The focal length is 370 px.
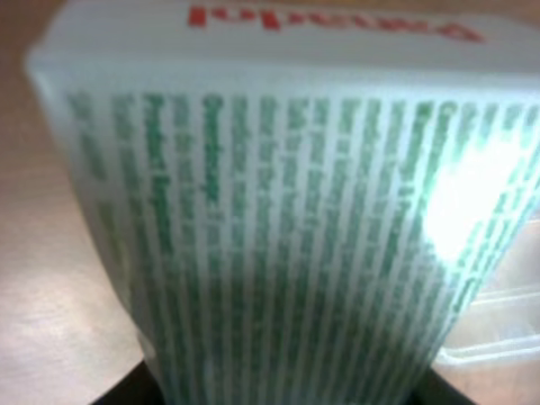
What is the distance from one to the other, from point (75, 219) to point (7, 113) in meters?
0.075

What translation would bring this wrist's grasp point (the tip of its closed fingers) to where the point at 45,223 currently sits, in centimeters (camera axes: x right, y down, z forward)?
(-15.3, -2.0, 15.4)

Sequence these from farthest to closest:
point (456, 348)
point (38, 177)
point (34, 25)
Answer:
point (456, 348)
point (38, 177)
point (34, 25)

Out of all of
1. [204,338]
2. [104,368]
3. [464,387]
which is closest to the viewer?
[204,338]

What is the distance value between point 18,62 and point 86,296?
161mm

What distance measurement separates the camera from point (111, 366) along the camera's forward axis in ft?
0.984

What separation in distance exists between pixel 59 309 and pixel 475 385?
37.6 cm

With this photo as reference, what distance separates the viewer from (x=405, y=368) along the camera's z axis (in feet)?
0.201

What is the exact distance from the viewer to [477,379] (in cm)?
34.0

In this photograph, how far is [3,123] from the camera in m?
0.223

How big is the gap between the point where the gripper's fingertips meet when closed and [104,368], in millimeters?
267

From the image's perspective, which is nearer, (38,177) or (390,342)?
(390,342)

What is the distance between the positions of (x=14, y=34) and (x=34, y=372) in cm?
25.1

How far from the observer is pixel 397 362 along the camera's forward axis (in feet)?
0.201

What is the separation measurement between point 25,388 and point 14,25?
0.897 ft

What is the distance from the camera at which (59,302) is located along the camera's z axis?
10.77 inches

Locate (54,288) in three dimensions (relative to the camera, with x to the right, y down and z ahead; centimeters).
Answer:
(-15.5, 6.2, 26.9)

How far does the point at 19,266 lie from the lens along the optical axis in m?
0.260

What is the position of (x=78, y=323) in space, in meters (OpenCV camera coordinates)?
(-0.145, 0.092, 0.282)

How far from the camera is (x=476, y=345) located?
1.060ft

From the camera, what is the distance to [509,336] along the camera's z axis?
322 mm

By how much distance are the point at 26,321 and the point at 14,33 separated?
0.656 ft

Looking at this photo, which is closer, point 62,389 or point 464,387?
point 62,389

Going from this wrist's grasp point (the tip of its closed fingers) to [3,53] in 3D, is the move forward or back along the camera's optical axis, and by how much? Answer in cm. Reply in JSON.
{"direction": "forward", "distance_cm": 11.4}

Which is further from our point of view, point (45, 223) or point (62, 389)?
point (62, 389)

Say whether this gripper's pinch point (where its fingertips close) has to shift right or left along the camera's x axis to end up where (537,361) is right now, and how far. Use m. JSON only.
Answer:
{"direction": "right", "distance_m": 0.255}

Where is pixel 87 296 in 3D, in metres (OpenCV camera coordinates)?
(-0.134, 0.069, 0.273)
